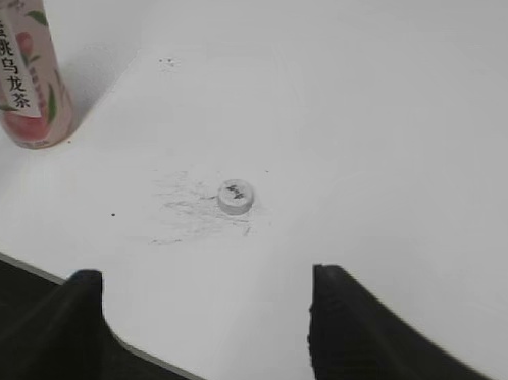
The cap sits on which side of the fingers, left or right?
Right
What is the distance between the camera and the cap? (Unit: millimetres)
Approx. 411 millimetres
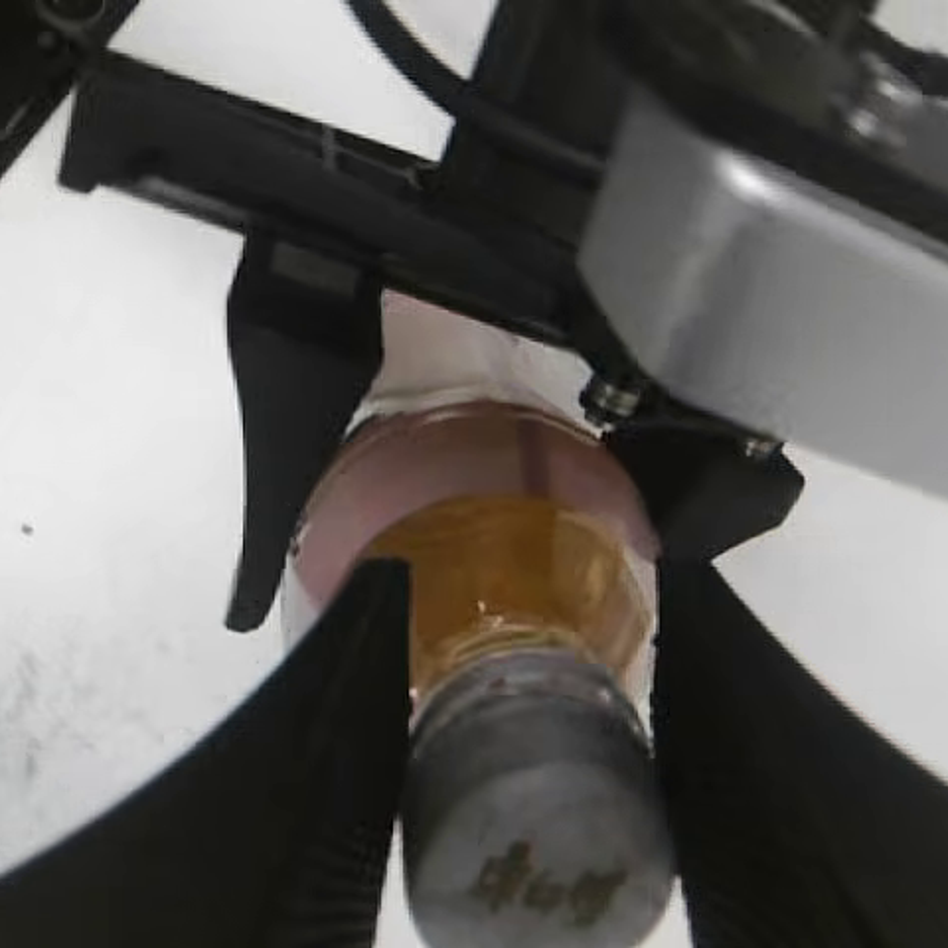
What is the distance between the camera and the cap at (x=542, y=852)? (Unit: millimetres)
Approx. 95 millimetres
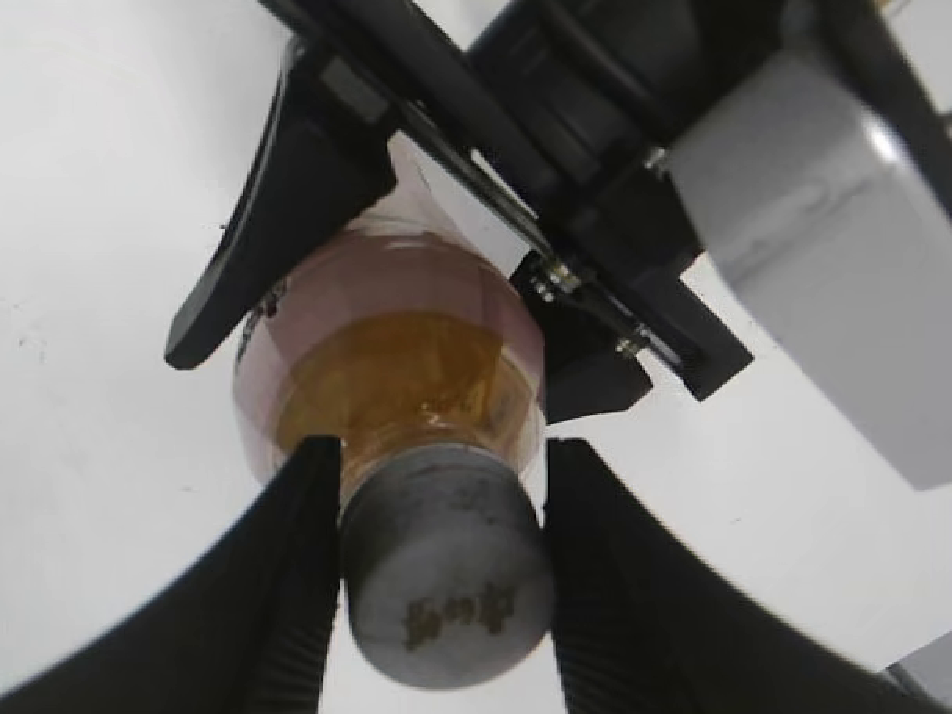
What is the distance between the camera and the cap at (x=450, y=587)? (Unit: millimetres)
Approx. 94 millimetres
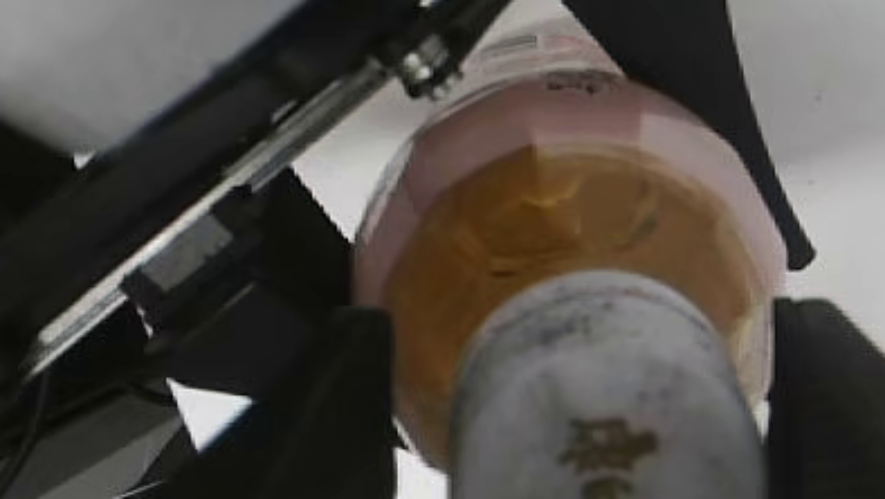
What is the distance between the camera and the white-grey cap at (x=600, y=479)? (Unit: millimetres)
Approx. 95 millimetres
